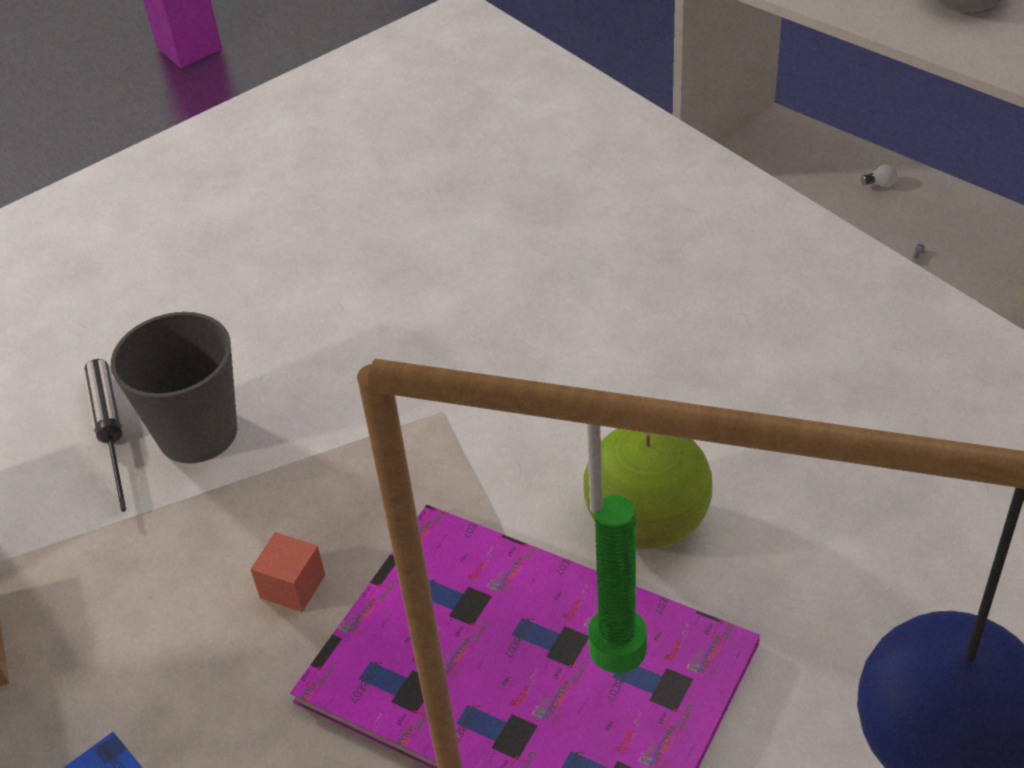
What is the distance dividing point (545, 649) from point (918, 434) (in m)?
0.315

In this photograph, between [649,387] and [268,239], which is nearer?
[649,387]

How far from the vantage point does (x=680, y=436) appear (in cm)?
36.7

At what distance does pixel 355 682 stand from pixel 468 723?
0.076 m

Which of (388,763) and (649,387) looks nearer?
(388,763)

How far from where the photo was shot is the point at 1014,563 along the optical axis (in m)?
0.903

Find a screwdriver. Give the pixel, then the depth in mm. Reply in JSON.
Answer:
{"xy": [104, 412], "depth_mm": 1022}

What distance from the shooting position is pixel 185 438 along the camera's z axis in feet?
3.225

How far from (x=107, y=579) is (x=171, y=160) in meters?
0.464

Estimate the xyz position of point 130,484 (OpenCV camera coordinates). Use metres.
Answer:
(-0.270, 0.071, 0.999)

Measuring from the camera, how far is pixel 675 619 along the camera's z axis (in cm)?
87.6

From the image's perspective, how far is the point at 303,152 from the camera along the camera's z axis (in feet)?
4.132

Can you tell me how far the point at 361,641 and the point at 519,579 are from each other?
0.108 m

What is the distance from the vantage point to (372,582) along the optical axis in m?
0.911

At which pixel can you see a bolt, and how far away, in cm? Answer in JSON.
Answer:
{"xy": [616, 590], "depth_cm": 42.3}

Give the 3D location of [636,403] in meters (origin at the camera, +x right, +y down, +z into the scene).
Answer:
(0.032, 0.005, 0.368)

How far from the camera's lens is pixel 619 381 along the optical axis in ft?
3.405

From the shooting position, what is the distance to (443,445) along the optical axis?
100.4cm

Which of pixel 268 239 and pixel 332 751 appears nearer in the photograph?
pixel 332 751
